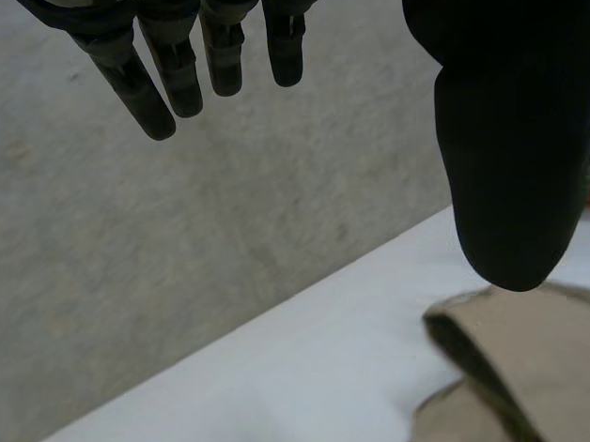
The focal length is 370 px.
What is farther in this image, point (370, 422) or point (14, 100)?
point (14, 100)

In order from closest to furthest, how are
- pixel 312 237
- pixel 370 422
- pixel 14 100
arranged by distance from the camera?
1. pixel 370 422
2. pixel 14 100
3. pixel 312 237

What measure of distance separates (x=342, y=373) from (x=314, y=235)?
0.338m

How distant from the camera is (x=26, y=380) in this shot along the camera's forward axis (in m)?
0.557

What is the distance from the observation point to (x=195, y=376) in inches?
22.50

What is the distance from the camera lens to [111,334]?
601 millimetres

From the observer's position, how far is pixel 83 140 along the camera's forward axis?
0.574 metres

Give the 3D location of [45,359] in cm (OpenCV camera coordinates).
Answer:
(-38.6, 21.5, 56.6)

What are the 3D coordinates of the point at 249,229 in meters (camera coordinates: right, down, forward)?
(-0.085, 0.016, 0.693)

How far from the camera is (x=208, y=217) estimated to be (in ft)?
2.165

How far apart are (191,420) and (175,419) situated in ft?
0.096

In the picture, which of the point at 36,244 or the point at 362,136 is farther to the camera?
the point at 362,136

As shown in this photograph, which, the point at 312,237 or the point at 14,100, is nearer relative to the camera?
the point at 14,100

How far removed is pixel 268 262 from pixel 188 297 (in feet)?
0.522

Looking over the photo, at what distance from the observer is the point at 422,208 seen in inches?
34.07

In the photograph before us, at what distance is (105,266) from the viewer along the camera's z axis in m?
0.594

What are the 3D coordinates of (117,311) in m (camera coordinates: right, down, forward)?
(-0.292, 0.149, 0.605)

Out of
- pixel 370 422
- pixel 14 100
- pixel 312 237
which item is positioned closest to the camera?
pixel 370 422

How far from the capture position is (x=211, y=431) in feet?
1.441

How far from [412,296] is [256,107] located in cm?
43.1

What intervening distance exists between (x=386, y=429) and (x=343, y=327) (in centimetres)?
20.6

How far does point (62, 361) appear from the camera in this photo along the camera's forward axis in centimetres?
57.5

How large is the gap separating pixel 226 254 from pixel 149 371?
0.775 ft
